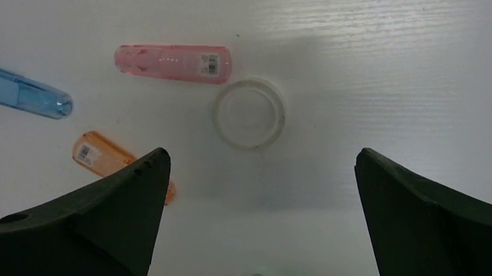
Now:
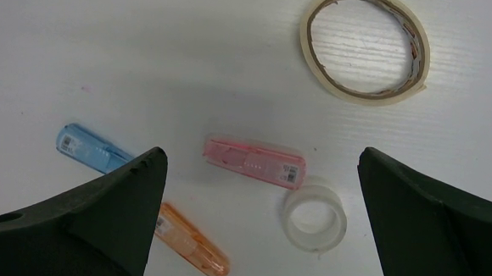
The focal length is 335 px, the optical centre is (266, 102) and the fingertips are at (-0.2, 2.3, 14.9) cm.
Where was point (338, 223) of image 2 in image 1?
[274, 111]
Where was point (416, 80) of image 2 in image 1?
out of view
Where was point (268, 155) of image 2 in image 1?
[184, 49]
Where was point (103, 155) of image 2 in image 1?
[11, 87]
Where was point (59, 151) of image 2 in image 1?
out of view
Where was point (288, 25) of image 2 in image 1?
out of view
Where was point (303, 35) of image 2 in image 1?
out of view
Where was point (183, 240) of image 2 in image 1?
[115, 167]
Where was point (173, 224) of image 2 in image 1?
[101, 150]
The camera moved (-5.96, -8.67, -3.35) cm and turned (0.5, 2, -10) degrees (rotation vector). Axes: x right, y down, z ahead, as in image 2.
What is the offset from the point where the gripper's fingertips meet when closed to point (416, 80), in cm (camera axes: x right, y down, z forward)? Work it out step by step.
In image 1: out of view, so can't triangulate
Depth by eye: about 23.9 cm
Right of the camera: about 10.8 cm
Down from the camera: about -1.7 cm
Offset = (right, down, depth) - fingertips = (10.8, -1.7, 23.9) - (-0.2, 2.3, 14.9) = (11.0, -4.0, 9.0) cm
Is that point where the fingertips would close? no
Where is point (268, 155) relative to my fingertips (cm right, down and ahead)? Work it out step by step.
In image 1: (184, 49)
Lens distortion: small
Without the rotation = (184, 49) rotated by (-0.5, -2, 10) degrees = (182, 37)
Parallax in y = 37 - 155 = -118 px
Pixels from centre = 37 - 102 = -65 px
Depth = (focal length * move down - pixels from centre * move ahead) / parallax = (335 * (-8.67) - (-65) * (-3.35)) / (-118) = (-2904.45 - 217.75) / (-118) = -3122.2 / (-118) = 26.5 cm
Right of the camera = (x - centre x) * depth / focal length = (268 - 266) * 26.5 / 335 = 0.2 cm
Down from the camera = (y - centre y) * depth / focal length = (155 - 102) * 26.5 / 335 = 4.2 cm
Offset = (right, down, depth) - fingertips = (0.2, 4.2, 26.5) - (-0.2, 2.3, 14.9) = (0.4, 1.9, 11.6) cm
Is that point where the fingertips would close? no
